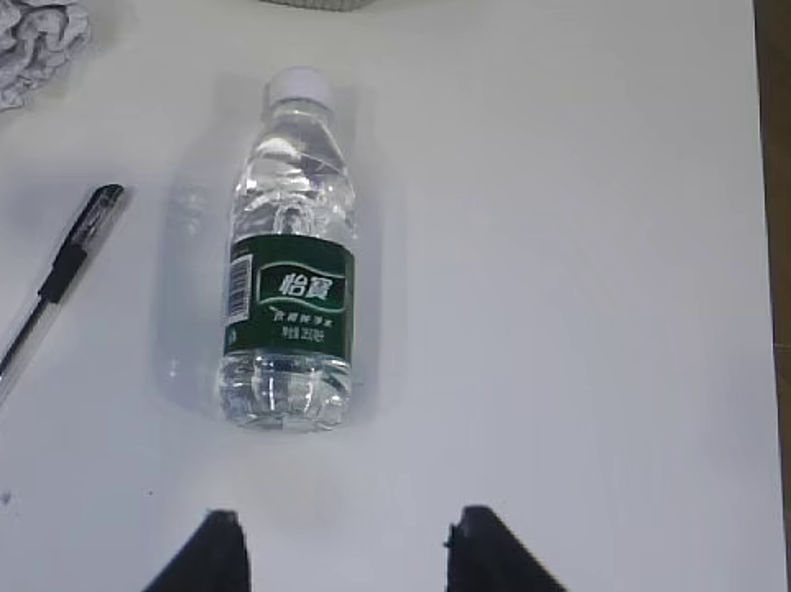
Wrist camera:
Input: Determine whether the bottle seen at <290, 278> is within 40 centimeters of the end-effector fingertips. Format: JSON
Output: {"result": true}
